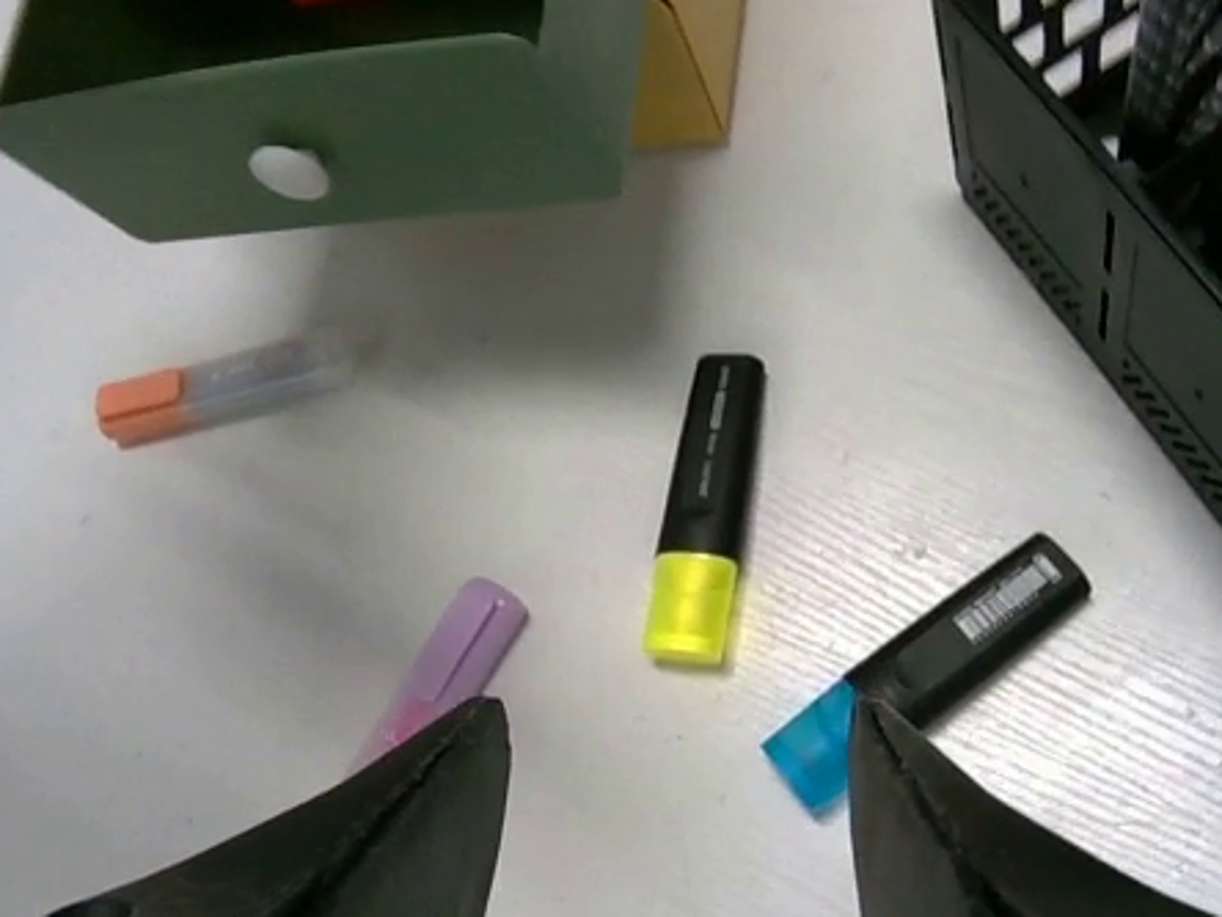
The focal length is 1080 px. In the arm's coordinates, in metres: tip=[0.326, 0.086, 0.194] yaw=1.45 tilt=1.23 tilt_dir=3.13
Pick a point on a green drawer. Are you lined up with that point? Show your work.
Green drawer: pixel (166, 83)
Where the gripper would land if lowered vertically: (875, 855)
Gap right in the image ≈ -0.160 m
Gap up in the image ≈ 0.188 m
Image right, in the arm's axes = (cos(yaw), sin(yaw)) = (cos(1.45), sin(1.45)) = (0.121, 0.993)
Image up, in the arm's axes = (-sin(yaw), cos(yaw)) = (-0.993, 0.121)
Move = gap right × image right + gap up × image up = -0.160 × (0.121, 0.993) + 0.188 × (-0.993, 0.121) = (-0.206, -0.136) m
New position = tip + move = (0.326, 0.086) + (-0.206, -0.136) = (0.120, -0.050) m
Distance to move = √((-0.206)² + (-0.136)²) = 0.247 m
Lined up (within 0.02 m)? 0.247 ≥ 0.02, so no
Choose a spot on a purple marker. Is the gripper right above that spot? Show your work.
Purple marker: pixel (485, 615)
Where the gripper would land if lowered vertically: (875, 855)
Gap right in the image ≈ -0.124 m
Gap up in the image ≈ 0.079 m
Image right, in the arm's axes = (cos(yaw), sin(yaw)) = (cos(1.45), sin(1.45)) = (0.121, 0.993)
Image up, in the arm's axes = (-sin(yaw), cos(yaw)) = (-0.993, 0.121)
Move = gap right × image right + gap up × image up = -0.124 × (0.121, 0.993) + 0.079 × (-0.993, 0.121) = (-0.093, -0.114) m
New position = tip + move = (0.326, 0.086) + (-0.093, -0.114) = (0.233, -0.028) m
Distance to move = √((-0.093)² + (-0.114)²) = 0.147 m
Lined up (within 0.02 m)? 0.147 ≥ 0.02, so no
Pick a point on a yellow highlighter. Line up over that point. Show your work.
Yellow highlighter: pixel (700, 552)
Where the gripper would land if lowered vertically: (875, 855)
Gap right in the image ≈ -0.050 m
Gap up in the image ≈ 0.093 m
Image right, in the arm's axes = (cos(yaw), sin(yaw)) = (cos(1.45), sin(1.45)) = (0.121, 0.993)
Image up, in the arm's axes = (-sin(yaw), cos(yaw)) = (-0.993, 0.121)
Move = gap right × image right + gap up × image up = -0.050 × (0.121, 0.993) + 0.093 × (-0.993, 0.121) = (-0.098, -0.038) m
New position = tip + move = (0.326, 0.086) + (-0.098, -0.038) = (0.228, 0.048) m
Distance to move = √((-0.098)² + (-0.038)²) = 0.105 m
Lined up already (within 0.02 m)? 0.105 ≥ 0.02, so no
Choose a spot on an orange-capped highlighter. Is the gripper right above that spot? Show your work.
Orange-capped highlighter: pixel (174, 400)
Where the gripper would land if lowered vertically: (875, 855)
Gap right in the image ≈ -0.271 m
Gap up in the image ≈ 0.180 m
Image right, in the arm's axes = (cos(yaw), sin(yaw)) = (cos(1.45), sin(1.45)) = (0.121, 0.993)
Image up, in the arm's axes = (-sin(yaw), cos(yaw)) = (-0.993, 0.121)
Move = gap right × image right + gap up × image up = -0.271 × (0.121, 0.993) + 0.180 × (-0.993, 0.121) = (-0.212, -0.247) m
New position = tip + move = (0.326, 0.086) + (-0.212, -0.247) = (0.114, -0.161) m
Distance to move = √((-0.212)² + (-0.247)²) = 0.326 m
Lined up (within 0.02 m)? 0.326 ≥ 0.02, so no
